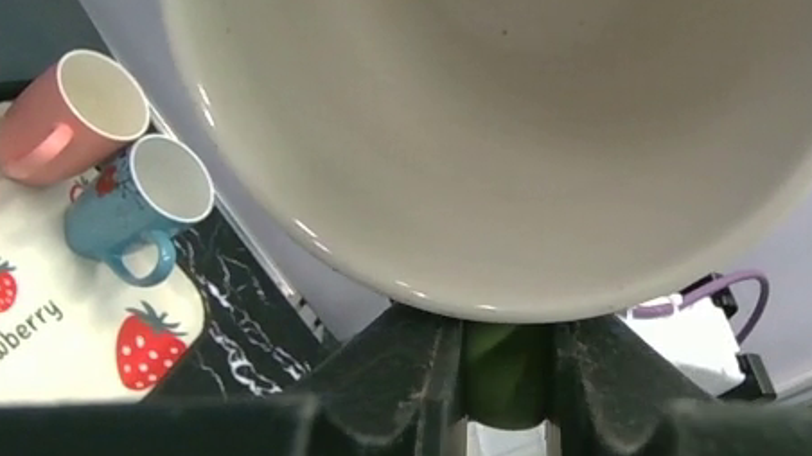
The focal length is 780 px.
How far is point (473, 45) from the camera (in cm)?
13.7
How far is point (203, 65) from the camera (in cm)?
9.8
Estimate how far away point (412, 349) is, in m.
0.100
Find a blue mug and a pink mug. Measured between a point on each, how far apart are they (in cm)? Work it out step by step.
Blue mug: at (150, 196), depth ~ 62.0 cm
Pink mug: at (76, 115), depth ~ 57.2 cm
Offset across the image ~ 7.0 cm
Depth offset = 62.0 - 57.2 = 4.8 cm
Total distance = sqrt(offset across the image**2 + depth offset**2) = sqrt(7.0**2 + 4.8**2) = 8.5 cm
